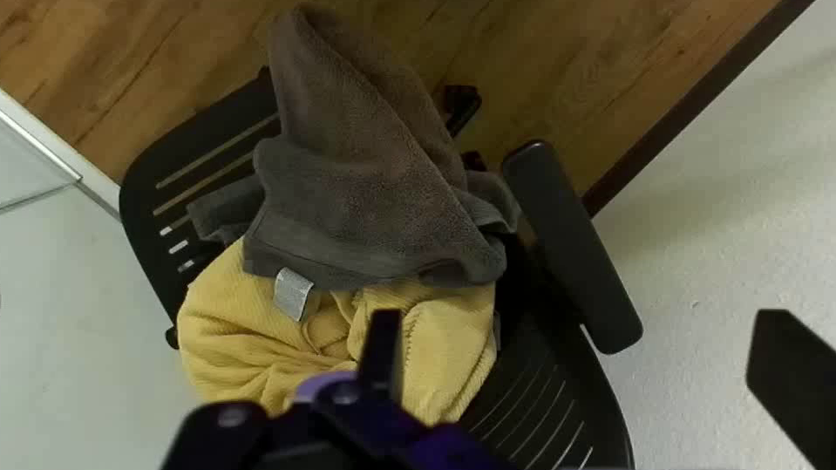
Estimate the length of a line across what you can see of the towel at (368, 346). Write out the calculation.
Physical size ≈ 37.0 cm
Edges: (178, 314), (490, 367)
Size in the image = √((490 − 178)² + (367 − 314)²) = 316 px
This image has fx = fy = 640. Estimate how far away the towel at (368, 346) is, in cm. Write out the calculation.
Depth = focal length × physical size / size in the image = 640 × 37.0 / 316 = 74.9 cm
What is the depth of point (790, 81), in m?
1.058
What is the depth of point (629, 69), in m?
1.283
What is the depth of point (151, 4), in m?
1.159
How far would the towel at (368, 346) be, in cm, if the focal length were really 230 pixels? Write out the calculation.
Depth = focal length × physical size / size in the image = 230 × 37.0 / 316 = 26.9 cm
